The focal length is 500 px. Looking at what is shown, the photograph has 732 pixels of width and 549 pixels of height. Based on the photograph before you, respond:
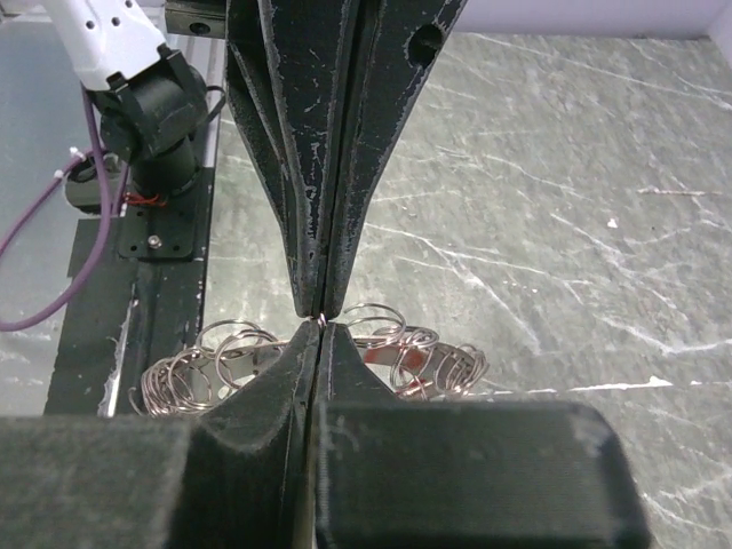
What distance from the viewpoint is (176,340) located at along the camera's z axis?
435 millimetres

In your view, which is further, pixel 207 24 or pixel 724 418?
pixel 724 418

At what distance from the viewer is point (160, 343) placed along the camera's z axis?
16.98 inches

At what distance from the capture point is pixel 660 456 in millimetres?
437

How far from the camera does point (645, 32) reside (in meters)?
0.758

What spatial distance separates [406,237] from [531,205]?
15.1 centimetres

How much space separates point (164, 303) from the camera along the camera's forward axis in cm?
45.0

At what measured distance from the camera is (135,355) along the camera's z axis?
0.423 metres

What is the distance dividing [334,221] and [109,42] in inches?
13.17

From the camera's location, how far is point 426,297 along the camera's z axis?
485mm

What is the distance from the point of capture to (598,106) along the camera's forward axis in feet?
2.127

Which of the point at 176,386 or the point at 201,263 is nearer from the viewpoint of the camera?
the point at 176,386

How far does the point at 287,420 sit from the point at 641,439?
0.463 meters

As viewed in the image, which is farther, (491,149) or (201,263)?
(491,149)

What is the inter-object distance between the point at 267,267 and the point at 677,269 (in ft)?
1.412

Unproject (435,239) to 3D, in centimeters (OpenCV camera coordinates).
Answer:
(7.1, -3.6, 52.0)

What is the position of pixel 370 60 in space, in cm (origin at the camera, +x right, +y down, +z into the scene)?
(0.1, -4.7, 10.7)
